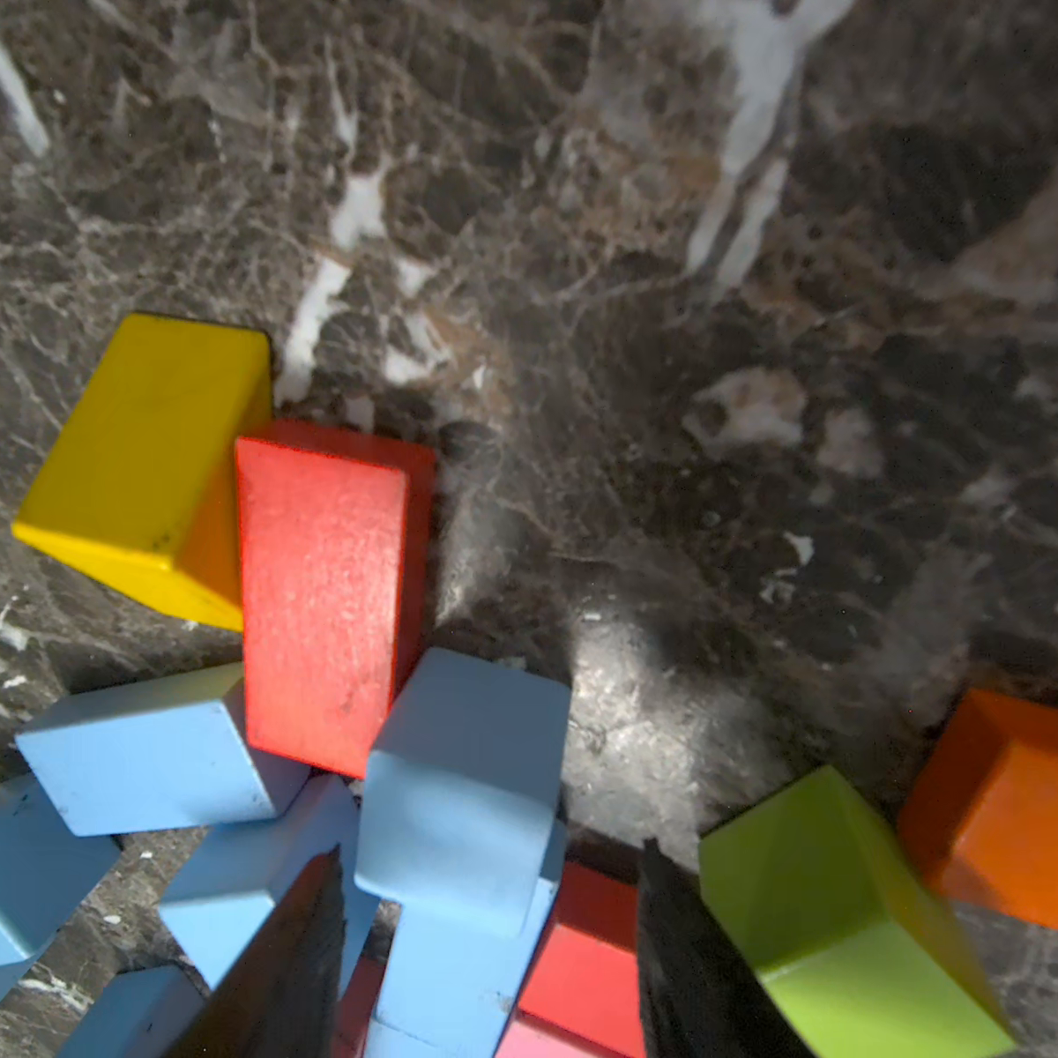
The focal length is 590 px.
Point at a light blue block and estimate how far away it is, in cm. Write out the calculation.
Pixel: (465, 765)
Edges: (367, 767), (555, 814)
Apparent span = sqrt((555 - 367)^2 + (814 - 767)^2) = 194 px
Actual span ≈ 2.9 cm
Distance = focal length * actual span / apparent span = 590 * 2.9 / 194 = 8.8 cm
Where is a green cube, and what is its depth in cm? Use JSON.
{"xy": [858, 949], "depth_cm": 8.3}
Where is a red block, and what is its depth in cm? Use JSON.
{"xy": [335, 490], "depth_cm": 9.3}
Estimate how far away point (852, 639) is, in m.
0.10
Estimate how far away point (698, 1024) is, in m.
0.07
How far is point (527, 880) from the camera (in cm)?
9.2
